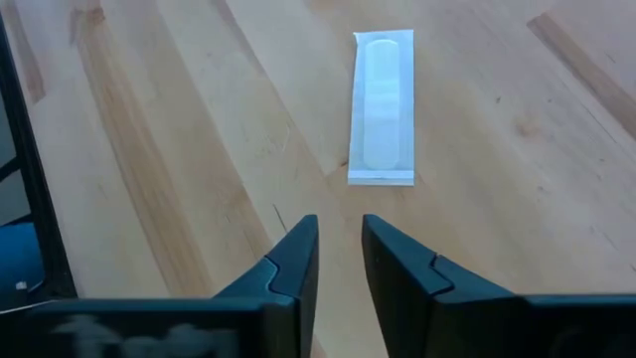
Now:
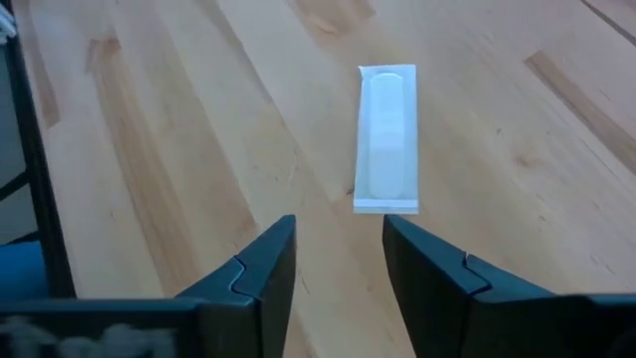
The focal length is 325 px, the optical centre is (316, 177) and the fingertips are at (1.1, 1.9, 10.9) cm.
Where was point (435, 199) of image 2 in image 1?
[431, 168]
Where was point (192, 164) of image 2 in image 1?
[182, 137]
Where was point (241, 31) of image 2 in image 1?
out of view
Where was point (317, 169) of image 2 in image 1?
[311, 141]
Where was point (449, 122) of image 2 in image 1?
[447, 90]
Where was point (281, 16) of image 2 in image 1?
out of view
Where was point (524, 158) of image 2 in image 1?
[524, 127]
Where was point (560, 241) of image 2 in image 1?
[558, 211]
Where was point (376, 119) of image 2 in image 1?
[371, 88]
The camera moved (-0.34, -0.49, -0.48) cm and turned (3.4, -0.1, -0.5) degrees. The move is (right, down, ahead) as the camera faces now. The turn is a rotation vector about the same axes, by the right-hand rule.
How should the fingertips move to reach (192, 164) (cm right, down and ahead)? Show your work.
In image 1: (182, 137)
Lens distortion: small
With the camera's turn undone = (182, 137) rotated by (-3.4, 0.1, 0.5) degrees = (184, 155)
Disparity in y = 155 - 164 = -9 px, too small to triangulate
Depth: about 21.9 cm
Right of the camera = (x - centre x) * depth / focal length = (192 - 316) * 21.9 / 325 = -8.4 cm
Down from the camera = (y - centre y) * depth / focal length = (164 - 177) * 21.9 / 325 = -0.9 cm
Offset = (right, down, depth) - fingertips = (-8.4, -0.9, 21.9) - (1.1, 1.9, 10.9) = (-9.5, -2.8, 11.0) cm
Is that point where the fingertips would close? no
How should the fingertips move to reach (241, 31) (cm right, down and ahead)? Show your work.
In image 1: out of view, so can't triangulate
Depth: about 23.5 cm
Right of the camera = (x - centre x) * depth / focal length = (241 - 316) * 23.5 / 325 = -5.4 cm
Down from the camera = (y - centre y) * depth / focal length = (31 - 177) * 23.5 / 325 = -10.6 cm
Offset = (right, down, depth) - fingertips = (-5.4, -10.6, 23.5) - (1.1, 1.9, 10.9) = (-6.5, -12.5, 12.6) cm
Is that point where the fingertips would close? no
